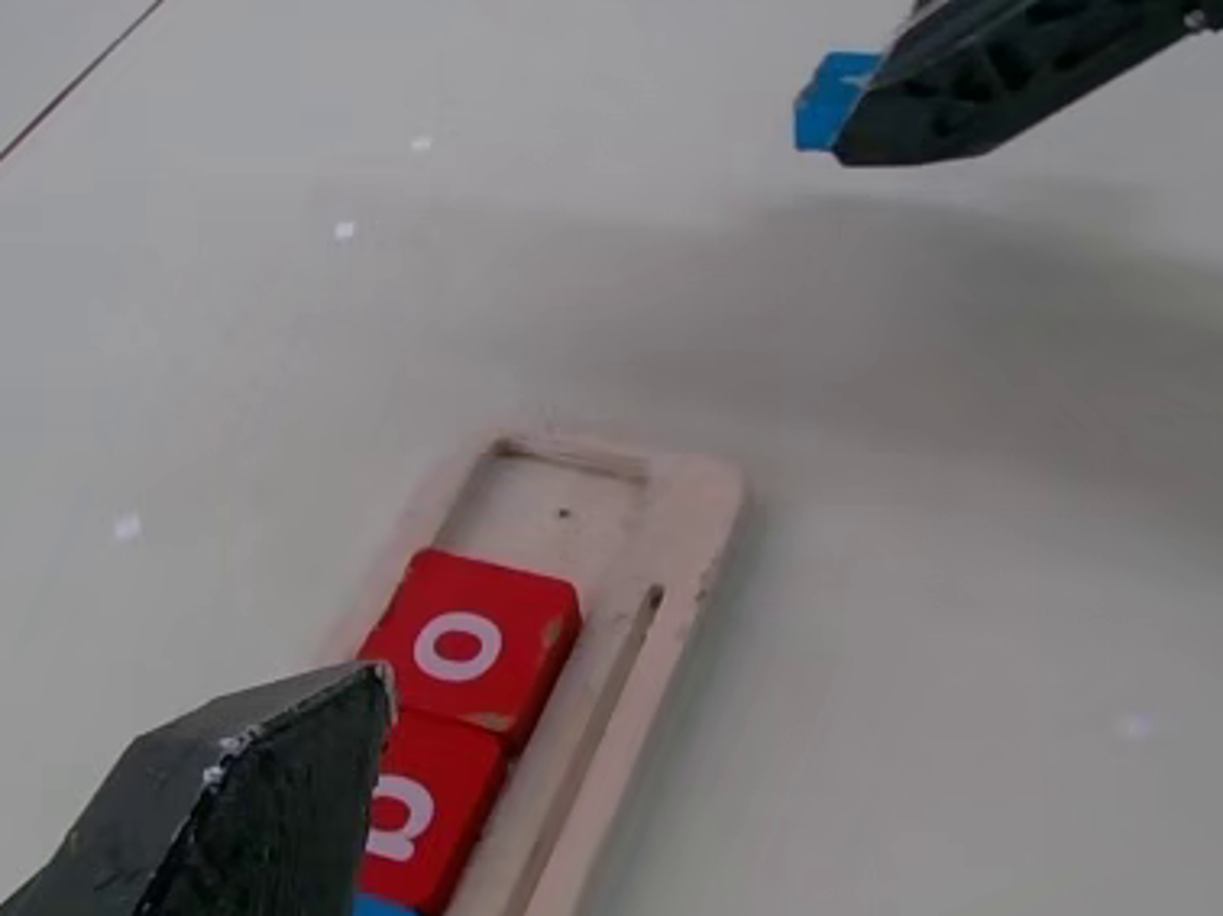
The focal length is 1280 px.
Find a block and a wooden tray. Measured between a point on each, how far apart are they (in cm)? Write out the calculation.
Block: at (473, 639), depth ≈ 20.9 cm
Wooden tray: at (632, 525), depth ≈ 23.4 cm
Gap in the image plane ≈ 3.2 cm
Depth gap = 23.4 − 20.9 = 2.5 cm
Total distance = √(gap in the image plane² + depth gap²) = √(3.2² + 2.5²) = 4.1 cm
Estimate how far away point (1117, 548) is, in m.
0.227
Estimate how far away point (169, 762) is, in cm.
7.2
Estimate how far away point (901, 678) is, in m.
0.213
